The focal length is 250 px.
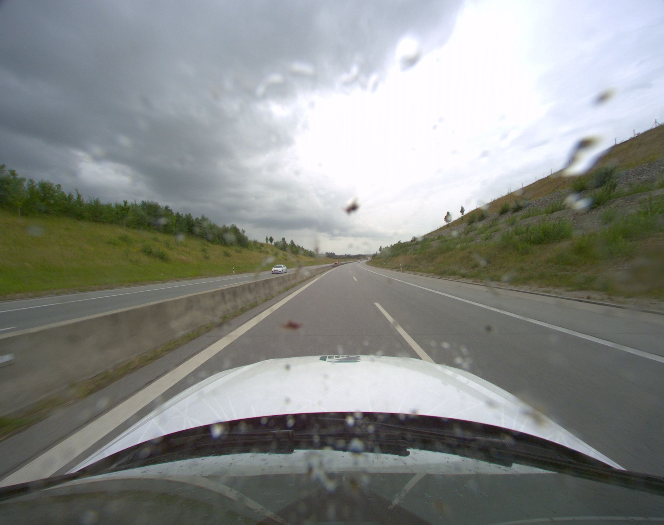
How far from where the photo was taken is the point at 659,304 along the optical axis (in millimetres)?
7438

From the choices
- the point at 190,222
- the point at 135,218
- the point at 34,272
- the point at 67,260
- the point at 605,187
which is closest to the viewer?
the point at 34,272

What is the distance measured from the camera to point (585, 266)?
12.6 m

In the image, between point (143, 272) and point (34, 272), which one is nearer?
point (34, 272)

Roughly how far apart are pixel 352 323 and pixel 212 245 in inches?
2312

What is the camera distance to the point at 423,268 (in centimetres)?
3351

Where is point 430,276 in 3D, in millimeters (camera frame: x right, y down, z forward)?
(9475, 1519, 24998)

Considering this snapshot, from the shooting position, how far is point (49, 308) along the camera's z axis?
538cm

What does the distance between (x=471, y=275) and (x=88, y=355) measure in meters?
21.8

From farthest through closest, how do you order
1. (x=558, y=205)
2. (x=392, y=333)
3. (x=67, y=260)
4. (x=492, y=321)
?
1. (x=558, y=205)
2. (x=67, y=260)
3. (x=492, y=321)
4. (x=392, y=333)

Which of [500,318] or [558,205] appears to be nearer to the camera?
[500,318]

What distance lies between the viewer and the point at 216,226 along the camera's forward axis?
2896 inches

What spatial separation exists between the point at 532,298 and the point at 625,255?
5.45 meters

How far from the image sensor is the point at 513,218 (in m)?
32.8

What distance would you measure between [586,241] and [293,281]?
17.6 meters

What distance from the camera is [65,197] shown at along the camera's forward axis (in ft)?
102

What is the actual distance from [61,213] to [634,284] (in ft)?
165

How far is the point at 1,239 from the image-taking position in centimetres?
1888

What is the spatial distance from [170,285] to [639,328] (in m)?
26.1

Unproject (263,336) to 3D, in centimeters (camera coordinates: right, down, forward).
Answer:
(-154, 156, 520)

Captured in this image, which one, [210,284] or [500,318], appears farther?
[210,284]

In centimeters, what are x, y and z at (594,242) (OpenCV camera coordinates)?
(1379, -97, 1328)

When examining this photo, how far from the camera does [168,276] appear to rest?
1068 inches
